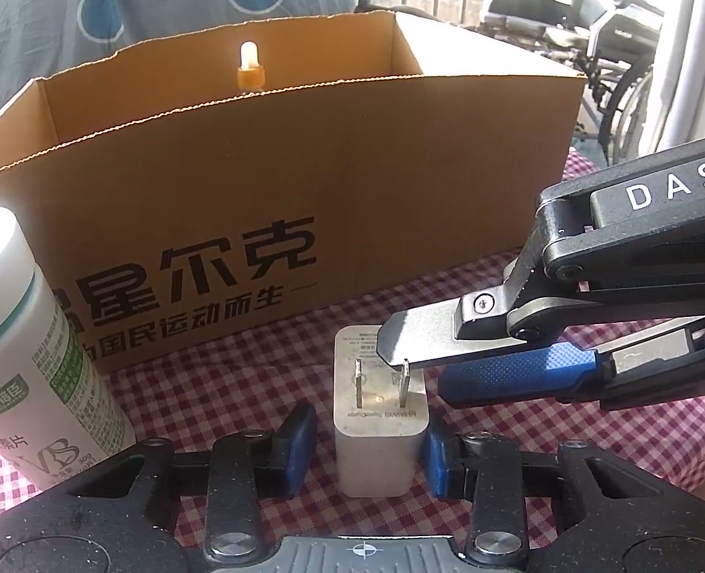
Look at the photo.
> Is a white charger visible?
Yes.
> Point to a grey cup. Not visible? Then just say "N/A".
N/A
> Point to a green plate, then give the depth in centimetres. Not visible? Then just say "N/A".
N/A
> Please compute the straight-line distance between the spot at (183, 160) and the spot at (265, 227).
~4.4 cm.
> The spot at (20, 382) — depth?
~9.0 cm.
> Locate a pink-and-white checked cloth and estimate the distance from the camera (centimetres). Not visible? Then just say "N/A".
(627, 435), 15.3 cm
